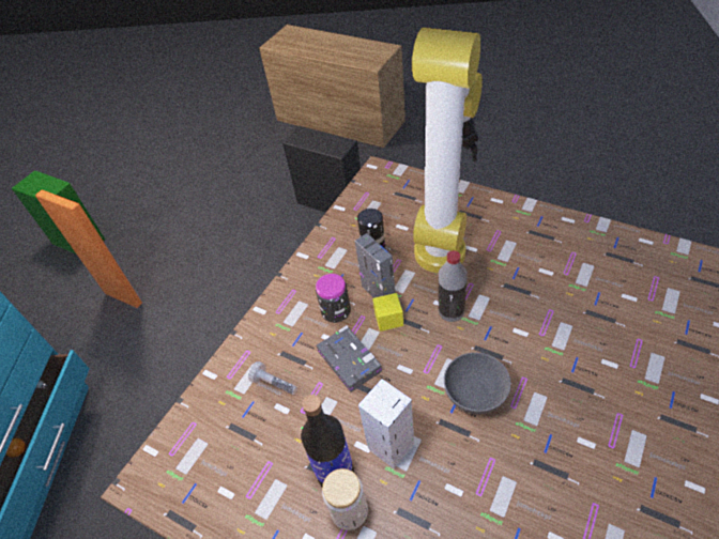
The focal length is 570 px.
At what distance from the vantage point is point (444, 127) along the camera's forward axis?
118.8cm

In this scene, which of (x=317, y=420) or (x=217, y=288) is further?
(x=217, y=288)

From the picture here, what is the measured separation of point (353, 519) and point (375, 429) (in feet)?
0.534

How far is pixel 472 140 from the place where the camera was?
1.501 m

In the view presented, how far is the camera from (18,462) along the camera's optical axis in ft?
6.593

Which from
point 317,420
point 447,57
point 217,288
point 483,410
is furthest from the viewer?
point 217,288

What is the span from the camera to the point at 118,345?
2488mm

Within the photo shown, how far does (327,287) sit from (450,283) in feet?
0.941

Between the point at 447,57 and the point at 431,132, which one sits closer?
the point at 447,57

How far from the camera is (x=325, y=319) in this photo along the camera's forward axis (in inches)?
54.96

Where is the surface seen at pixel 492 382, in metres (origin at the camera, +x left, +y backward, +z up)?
(-0.291, -1.237, -0.247)

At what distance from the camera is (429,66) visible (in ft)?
3.588

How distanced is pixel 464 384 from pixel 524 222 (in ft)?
1.762

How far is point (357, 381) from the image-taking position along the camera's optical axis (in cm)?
125.7

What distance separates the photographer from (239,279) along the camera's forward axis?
2.668 metres

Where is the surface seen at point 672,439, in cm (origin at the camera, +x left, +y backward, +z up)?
(-62.9, -112.7, -34.1)

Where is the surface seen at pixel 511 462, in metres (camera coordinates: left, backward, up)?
(-0.305, -1.131, -0.386)

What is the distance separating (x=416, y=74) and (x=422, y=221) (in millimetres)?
390

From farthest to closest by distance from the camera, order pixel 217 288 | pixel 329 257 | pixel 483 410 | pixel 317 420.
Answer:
pixel 217 288, pixel 329 257, pixel 483 410, pixel 317 420

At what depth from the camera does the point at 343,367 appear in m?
1.281

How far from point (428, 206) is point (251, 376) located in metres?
0.568

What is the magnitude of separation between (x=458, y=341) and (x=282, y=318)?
43.6cm
